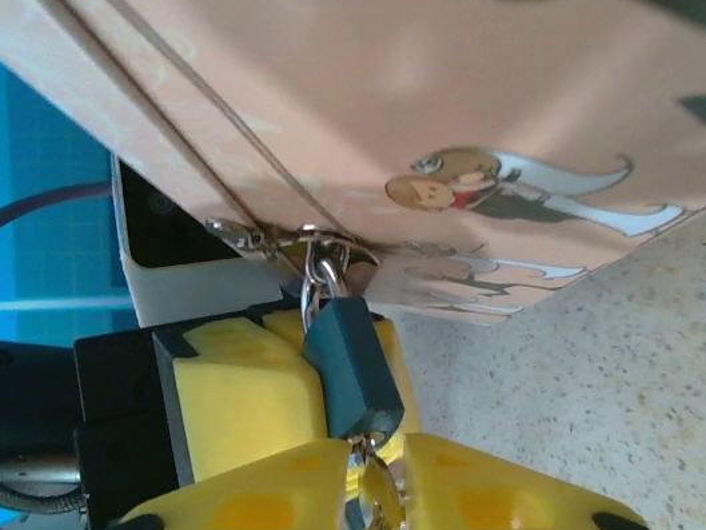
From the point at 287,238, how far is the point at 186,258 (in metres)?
0.07

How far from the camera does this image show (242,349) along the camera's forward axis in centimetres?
11.8

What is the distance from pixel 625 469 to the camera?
0.20m

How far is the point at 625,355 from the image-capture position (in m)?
0.20

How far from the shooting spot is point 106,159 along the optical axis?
672mm

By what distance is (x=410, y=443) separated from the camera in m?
0.08

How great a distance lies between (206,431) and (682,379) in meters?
0.16

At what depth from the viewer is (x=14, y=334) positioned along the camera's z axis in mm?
656

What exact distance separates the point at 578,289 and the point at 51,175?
2.150 feet

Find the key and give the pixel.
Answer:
(374, 510)

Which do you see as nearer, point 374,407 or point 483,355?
point 374,407

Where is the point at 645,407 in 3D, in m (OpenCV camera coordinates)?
(0.108, 0.053, 0.189)

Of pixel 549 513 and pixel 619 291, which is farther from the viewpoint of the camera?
pixel 619 291

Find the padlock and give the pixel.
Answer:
(353, 366)

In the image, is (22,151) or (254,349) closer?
(254,349)

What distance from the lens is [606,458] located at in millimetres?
209

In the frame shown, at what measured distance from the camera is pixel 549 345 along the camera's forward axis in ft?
0.81

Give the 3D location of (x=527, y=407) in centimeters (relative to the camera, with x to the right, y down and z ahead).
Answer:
(9.0, 7.3, 26.5)

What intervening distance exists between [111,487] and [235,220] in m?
0.10
